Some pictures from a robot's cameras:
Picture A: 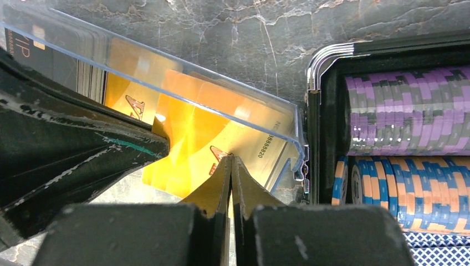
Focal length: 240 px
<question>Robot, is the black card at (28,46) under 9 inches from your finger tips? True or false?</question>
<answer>True.</answer>
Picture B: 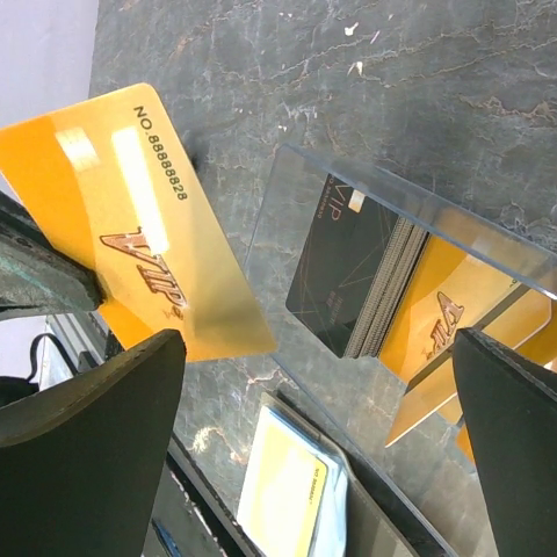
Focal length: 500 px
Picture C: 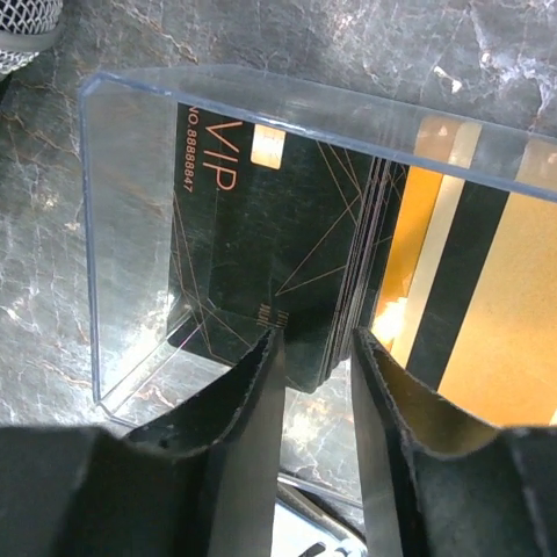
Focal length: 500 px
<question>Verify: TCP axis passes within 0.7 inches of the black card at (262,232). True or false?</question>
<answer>False.</answer>
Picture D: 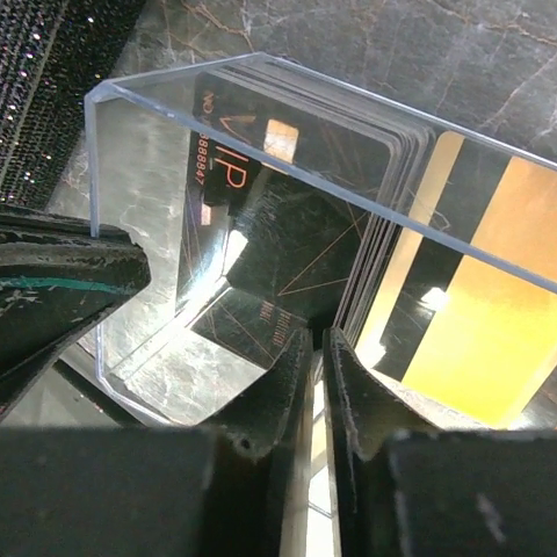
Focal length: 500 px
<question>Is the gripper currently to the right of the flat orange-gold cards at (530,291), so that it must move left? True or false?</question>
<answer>False.</answer>
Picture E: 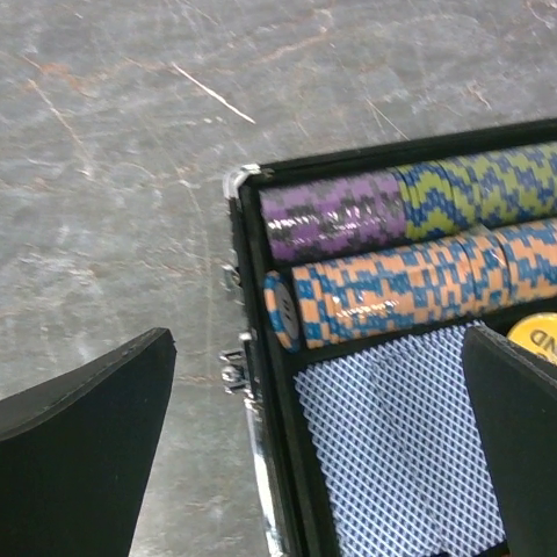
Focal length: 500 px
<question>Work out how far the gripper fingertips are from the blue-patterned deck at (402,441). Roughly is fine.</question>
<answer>About 4 inches.</answer>
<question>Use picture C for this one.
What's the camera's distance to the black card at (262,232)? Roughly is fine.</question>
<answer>About 6 inches.</answer>
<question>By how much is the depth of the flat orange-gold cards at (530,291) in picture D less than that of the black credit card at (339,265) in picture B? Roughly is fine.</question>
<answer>4 inches.</answer>
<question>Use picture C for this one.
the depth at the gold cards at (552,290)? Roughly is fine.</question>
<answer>About 6 inches.</answer>
